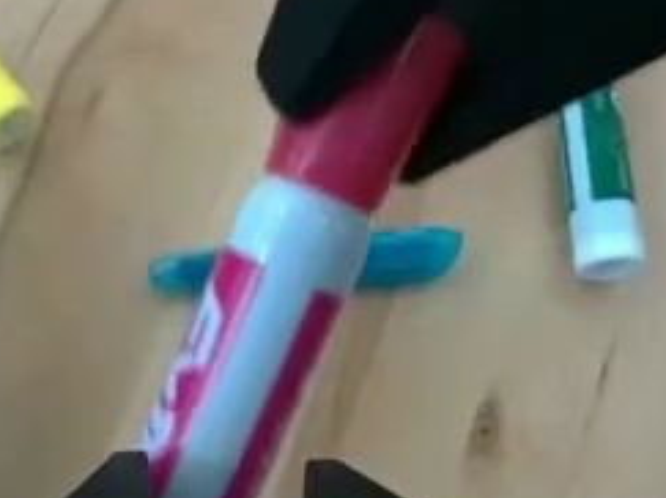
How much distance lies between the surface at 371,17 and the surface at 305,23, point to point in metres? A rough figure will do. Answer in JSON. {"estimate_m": 0.01}
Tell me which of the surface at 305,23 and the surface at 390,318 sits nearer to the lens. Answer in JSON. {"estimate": "surface at 305,23"}
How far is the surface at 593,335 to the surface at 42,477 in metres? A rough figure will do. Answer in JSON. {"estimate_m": 0.16}
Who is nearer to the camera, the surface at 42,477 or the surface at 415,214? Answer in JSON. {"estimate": "surface at 42,477"}
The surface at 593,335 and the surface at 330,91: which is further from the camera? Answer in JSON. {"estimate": "surface at 593,335"}
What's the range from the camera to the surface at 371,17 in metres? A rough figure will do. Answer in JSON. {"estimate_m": 0.10}
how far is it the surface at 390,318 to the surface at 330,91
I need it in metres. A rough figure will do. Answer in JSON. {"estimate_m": 0.16}
